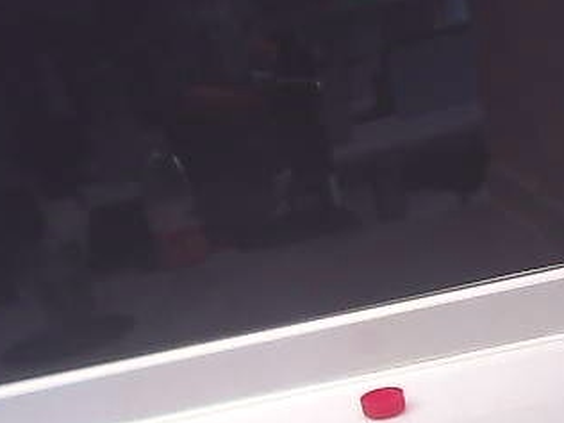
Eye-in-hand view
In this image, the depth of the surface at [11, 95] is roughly 26.3 in.
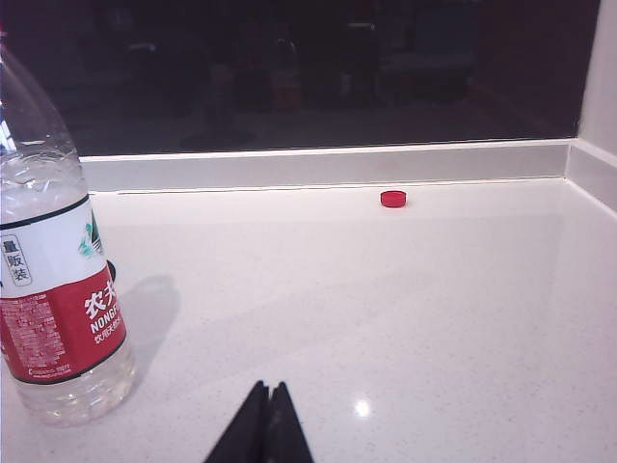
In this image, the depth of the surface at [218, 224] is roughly 21.4 in.
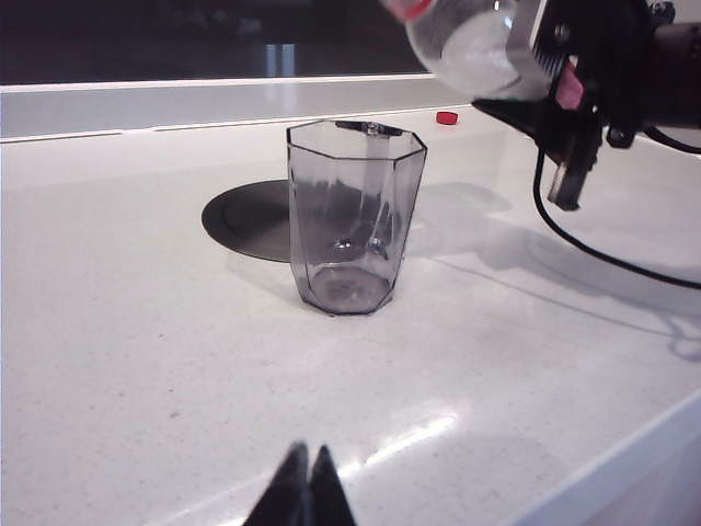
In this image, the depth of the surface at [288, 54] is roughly 27.8 in.
